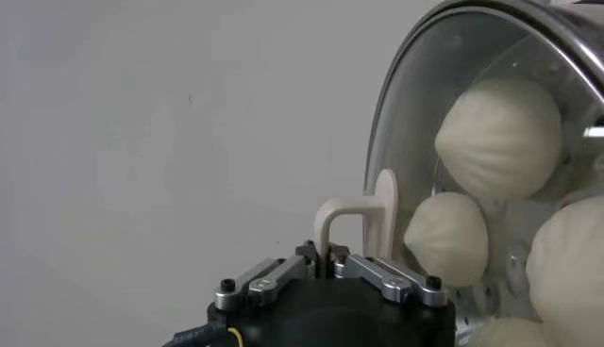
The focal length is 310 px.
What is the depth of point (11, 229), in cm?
50.5
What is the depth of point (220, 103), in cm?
47.3
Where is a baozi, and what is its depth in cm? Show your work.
Pixel: (497, 137)
Endpoints: (495, 198), (501, 78)
Apparent size = sqrt((501 - 495)^2 + (198 - 78)^2) = 120 px
True size: about 7.5 cm
Distance = focal length * true size / apparent size = 310 * 7.5 / 120 = 19.4 cm
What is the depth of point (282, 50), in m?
0.46
